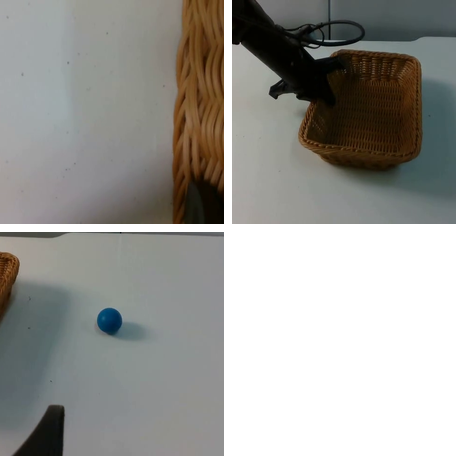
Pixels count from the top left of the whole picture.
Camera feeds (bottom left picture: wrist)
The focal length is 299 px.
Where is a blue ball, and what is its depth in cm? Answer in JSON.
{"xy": [109, 320], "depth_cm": 48.2}
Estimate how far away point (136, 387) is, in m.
0.443
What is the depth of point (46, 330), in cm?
51.5
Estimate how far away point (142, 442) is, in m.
0.391
